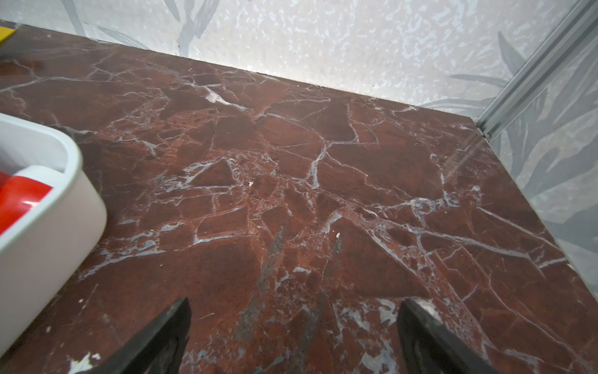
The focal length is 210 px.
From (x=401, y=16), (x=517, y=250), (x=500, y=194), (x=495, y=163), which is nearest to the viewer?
(x=517, y=250)

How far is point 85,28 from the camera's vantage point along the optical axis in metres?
0.41

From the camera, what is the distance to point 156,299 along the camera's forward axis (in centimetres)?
15.2

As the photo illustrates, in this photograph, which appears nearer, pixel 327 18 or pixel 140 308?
pixel 140 308

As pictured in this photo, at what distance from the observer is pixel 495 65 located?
1.185ft

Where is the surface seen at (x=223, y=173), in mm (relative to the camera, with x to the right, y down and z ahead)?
(-75, -14, 230)

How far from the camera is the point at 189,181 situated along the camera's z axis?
0.22 meters

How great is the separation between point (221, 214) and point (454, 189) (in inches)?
11.06

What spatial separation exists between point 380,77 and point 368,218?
0.30 meters

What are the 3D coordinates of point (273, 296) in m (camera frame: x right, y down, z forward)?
(-0.014, 0.079, 0.164)

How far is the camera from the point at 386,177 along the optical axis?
261mm

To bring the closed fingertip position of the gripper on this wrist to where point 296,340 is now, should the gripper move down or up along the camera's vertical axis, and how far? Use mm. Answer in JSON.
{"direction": "down", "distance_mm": 50}

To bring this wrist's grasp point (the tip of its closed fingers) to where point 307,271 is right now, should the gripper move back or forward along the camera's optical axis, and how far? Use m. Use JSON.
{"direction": "forward", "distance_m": 0.083}

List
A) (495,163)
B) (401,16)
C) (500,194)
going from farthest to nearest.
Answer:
1. (401,16)
2. (495,163)
3. (500,194)

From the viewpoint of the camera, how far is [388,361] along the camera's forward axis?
148 mm

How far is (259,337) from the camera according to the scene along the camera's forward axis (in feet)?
0.48

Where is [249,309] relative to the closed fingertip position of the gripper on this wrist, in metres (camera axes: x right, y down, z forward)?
(-0.031, 0.034, 0.061)

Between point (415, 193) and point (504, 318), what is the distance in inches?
4.92

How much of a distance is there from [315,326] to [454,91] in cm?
46.3

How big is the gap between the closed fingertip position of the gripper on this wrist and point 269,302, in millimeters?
75

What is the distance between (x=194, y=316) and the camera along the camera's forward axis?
149mm

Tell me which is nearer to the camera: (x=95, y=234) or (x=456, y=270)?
(x=95, y=234)

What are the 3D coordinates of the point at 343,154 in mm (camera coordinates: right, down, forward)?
(68, -40, 277)

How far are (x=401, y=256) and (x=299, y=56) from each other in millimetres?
359

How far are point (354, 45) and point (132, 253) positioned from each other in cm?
42.1

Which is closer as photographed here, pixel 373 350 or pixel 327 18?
pixel 373 350

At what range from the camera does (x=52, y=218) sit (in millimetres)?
123
